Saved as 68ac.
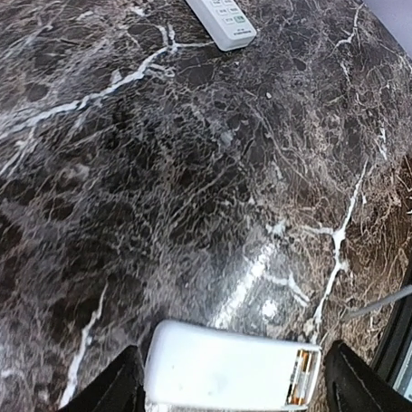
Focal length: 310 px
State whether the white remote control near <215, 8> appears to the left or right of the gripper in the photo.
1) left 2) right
1
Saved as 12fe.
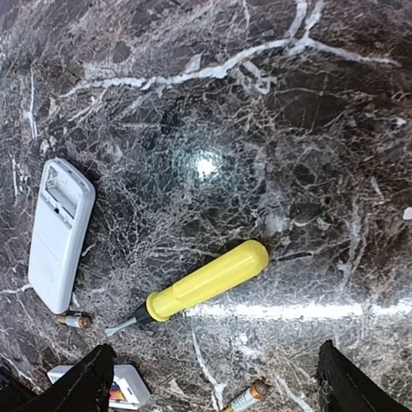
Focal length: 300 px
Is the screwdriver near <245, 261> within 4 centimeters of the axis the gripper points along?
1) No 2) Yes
2
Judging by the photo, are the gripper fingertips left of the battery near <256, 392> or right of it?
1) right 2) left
2
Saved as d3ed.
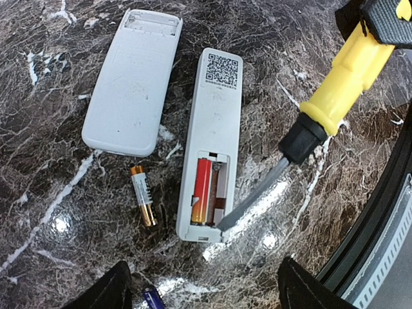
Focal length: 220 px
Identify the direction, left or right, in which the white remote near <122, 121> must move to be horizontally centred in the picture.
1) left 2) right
2
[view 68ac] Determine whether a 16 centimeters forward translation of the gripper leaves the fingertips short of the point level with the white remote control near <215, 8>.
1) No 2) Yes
2
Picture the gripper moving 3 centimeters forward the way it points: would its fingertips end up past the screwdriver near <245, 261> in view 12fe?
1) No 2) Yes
1
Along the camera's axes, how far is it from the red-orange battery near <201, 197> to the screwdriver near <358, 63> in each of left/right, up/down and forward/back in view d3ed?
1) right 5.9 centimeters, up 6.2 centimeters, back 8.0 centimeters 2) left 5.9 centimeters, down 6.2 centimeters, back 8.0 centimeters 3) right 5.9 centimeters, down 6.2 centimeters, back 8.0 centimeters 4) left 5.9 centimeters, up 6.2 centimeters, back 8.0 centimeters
1
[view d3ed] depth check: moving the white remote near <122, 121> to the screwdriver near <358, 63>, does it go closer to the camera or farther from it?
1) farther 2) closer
2
